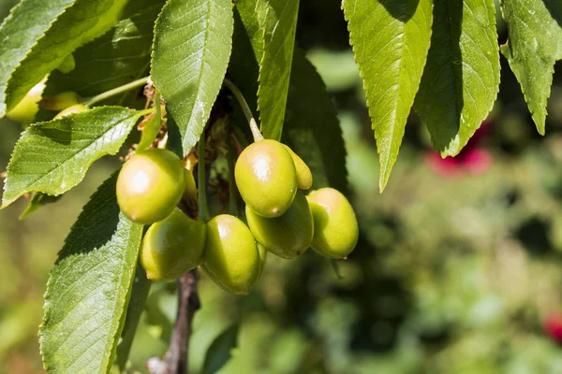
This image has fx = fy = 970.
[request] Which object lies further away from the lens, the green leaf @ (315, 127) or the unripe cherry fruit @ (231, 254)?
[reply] The green leaf
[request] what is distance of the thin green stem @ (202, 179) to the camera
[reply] 0.236 m
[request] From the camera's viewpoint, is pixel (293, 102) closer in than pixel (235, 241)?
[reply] No
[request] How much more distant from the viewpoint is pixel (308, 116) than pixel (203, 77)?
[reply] 0.049 m
